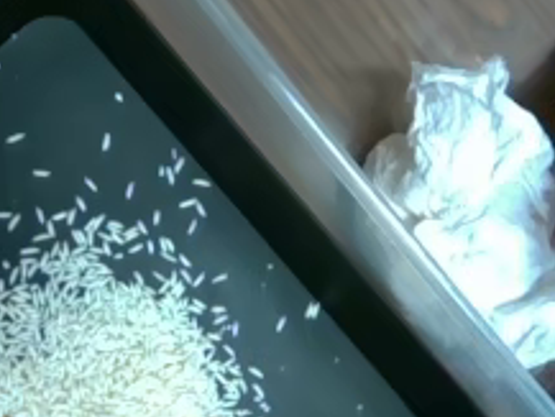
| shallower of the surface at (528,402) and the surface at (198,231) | the surface at (528,402) |
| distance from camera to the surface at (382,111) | 13.8 inches |
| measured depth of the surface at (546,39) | 14.8 inches |
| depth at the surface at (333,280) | 13.1 inches |
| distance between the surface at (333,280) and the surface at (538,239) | 2.9 inches |
